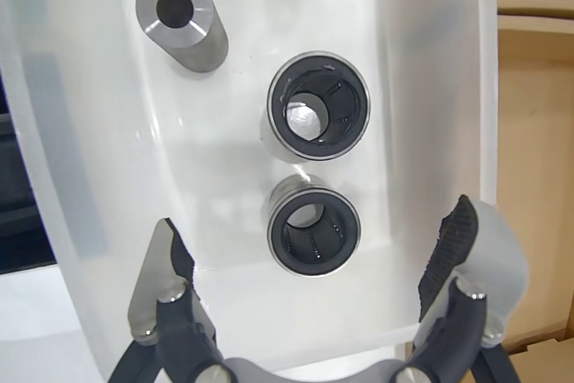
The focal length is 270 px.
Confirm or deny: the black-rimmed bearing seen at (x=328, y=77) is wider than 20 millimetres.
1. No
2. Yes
2. Yes
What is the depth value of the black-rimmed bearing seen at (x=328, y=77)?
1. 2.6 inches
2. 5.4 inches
2. 5.4 inches
